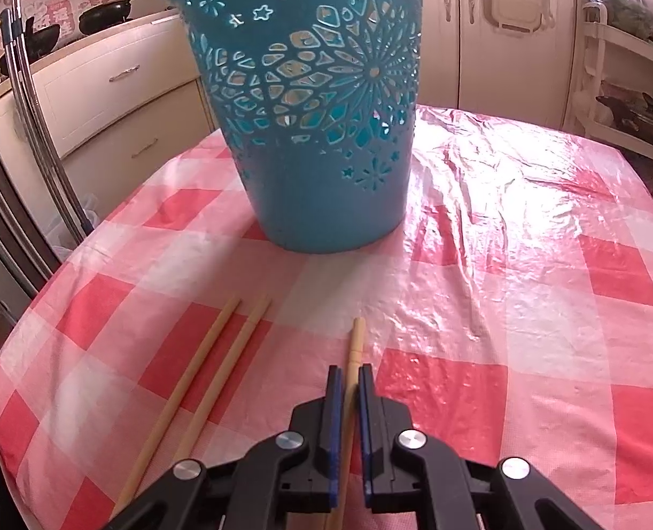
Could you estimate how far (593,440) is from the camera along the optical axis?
83 millimetres

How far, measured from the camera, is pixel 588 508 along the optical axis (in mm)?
63

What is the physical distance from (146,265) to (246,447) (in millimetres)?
153

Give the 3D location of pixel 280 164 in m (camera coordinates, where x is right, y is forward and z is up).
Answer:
(-0.022, 0.148, 0.047)

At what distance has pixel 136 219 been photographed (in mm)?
259

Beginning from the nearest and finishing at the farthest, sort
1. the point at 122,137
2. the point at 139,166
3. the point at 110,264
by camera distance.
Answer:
1. the point at 110,264
2. the point at 122,137
3. the point at 139,166

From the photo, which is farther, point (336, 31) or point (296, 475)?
point (336, 31)

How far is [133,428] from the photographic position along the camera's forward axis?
0.12m

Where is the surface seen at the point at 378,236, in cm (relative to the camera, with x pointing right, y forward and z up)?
(3.0, 18.8, 1.7)

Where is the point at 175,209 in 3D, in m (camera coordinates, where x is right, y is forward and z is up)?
(-0.129, 0.257, 0.049)

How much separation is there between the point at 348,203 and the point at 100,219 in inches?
48.09

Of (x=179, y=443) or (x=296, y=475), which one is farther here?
(x=179, y=443)

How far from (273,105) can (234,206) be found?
0.13 m

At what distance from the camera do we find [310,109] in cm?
12.5

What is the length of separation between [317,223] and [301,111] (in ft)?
0.21

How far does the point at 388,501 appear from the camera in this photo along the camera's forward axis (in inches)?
2.30

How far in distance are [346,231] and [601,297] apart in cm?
14.9

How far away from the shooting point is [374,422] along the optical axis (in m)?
0.08

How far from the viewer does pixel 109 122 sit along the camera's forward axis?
91.9 cm

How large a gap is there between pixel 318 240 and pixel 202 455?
123mm

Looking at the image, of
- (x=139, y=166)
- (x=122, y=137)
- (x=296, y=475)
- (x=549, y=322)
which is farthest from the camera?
(x=139, y=166)

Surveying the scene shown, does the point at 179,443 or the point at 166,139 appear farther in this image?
the point at 166,139

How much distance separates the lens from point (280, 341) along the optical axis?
147mm
